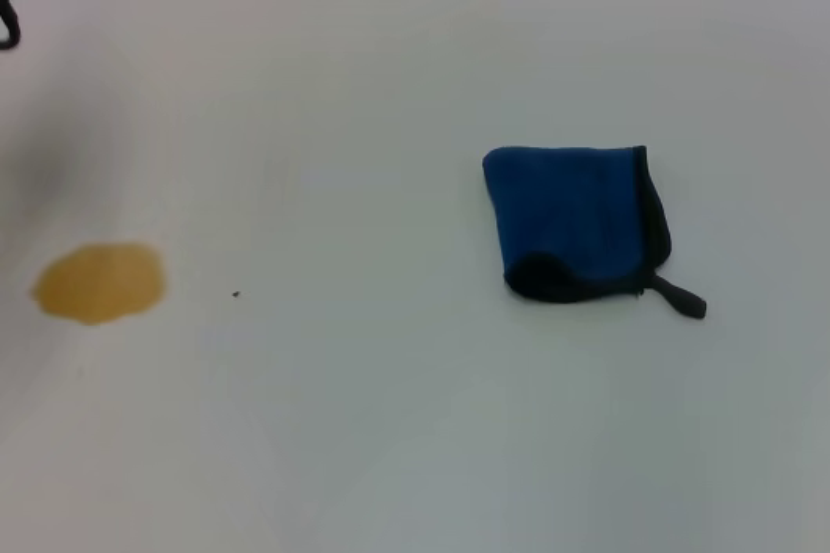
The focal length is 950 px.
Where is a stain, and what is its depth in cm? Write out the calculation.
Pixel: (99, 282)
Opposite edges: (33, 287), (164, 281)
Apparent size = √((164 - 33)² + (287 - 281)²) = 131 px
Real size ≈ 8.0 cm
Distance from the camera = focal length × real size / apparent size = 950 × 8.0 / 131 = 58.0 cm
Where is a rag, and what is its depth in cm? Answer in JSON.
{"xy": [572, 210], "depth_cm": 60.9}
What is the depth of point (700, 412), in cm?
55.0
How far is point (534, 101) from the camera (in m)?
0.684
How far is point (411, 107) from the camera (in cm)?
68.1
